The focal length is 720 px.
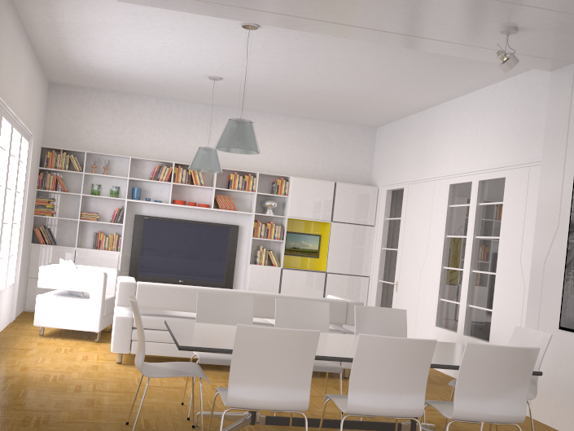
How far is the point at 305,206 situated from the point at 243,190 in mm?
1046

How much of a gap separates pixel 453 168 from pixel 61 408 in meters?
5.96

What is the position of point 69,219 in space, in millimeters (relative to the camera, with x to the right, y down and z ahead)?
(-3277, 61, 10762)

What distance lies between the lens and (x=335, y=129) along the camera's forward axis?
12154 mm

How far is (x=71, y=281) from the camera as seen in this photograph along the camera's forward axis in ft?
27.6

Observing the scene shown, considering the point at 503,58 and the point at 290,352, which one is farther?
the point at 503,58

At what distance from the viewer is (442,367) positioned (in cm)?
464

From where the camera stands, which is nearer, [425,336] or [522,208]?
[522,208]

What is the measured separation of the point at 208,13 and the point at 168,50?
2.24 m

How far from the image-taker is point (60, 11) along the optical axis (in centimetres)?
731

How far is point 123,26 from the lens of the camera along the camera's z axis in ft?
25.0

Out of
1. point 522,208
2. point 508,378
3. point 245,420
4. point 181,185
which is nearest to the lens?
point 508,378

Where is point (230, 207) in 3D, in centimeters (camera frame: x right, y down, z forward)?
(-90, -13, 1138)

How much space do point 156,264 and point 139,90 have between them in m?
2.70

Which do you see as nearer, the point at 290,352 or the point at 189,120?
the point at 290,352

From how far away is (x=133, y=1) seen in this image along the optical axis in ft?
20.3

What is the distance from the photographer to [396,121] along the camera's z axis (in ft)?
37.6

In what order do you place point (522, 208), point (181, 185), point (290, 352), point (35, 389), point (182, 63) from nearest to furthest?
point (290, 352) < point (35, 389) < point (522, 208) < point (182, 63) < point (181, 185)

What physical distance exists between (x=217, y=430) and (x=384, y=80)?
5221 mm

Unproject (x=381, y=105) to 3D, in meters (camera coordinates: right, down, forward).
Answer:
(1.34, -1.57, 10.43)

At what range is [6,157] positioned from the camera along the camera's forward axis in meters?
7.79

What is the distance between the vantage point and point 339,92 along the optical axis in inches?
387

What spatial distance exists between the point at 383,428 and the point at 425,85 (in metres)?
5.06
